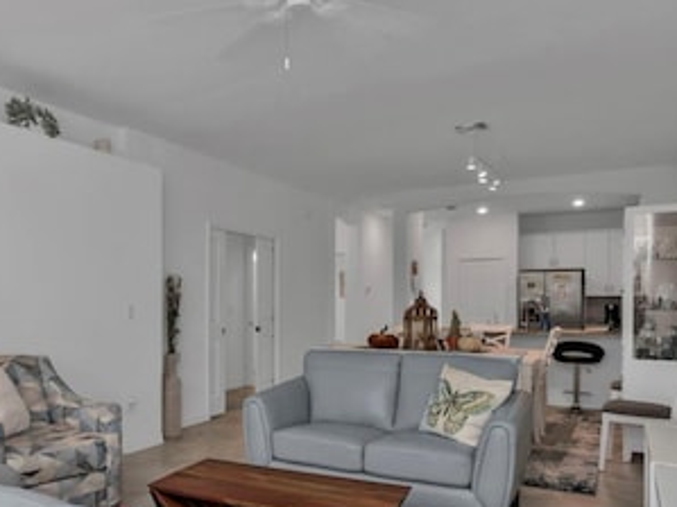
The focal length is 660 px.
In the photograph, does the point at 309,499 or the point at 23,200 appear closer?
the point at 309,499

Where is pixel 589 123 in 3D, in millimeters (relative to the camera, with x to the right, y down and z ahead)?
(1994, -1036, 6034)

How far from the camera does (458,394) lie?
3.77m

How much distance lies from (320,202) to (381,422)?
5259 millimetres

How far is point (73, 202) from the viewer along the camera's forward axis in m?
4.62

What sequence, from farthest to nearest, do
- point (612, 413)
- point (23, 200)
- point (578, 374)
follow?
1. point (578, 374)
2. point (612, 413)
3. point (23, 200)

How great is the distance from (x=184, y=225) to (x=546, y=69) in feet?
10.8

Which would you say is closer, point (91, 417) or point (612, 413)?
point (91, 417)

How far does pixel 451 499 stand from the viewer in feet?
11.1

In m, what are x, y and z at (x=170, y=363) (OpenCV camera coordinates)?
(-1.53, 1.00, 5.77)

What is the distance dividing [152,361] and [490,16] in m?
3.57

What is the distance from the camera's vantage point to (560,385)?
8.34 meters

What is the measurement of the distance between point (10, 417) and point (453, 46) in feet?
10.8

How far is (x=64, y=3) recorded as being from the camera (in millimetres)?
3266

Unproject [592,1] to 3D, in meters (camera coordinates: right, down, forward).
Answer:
(1.20, -1.22, 3.67)

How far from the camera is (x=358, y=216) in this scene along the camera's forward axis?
1007 cm

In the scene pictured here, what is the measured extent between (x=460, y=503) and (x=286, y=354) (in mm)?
4826

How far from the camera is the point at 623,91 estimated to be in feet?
17.1

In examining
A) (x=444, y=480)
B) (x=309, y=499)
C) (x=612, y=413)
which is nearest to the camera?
(x=309, y=499)

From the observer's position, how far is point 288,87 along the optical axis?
15.5 feet

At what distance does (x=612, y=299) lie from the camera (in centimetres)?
894

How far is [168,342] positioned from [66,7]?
3274 mm

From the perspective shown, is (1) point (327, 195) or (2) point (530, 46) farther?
(1) point (327, 195)
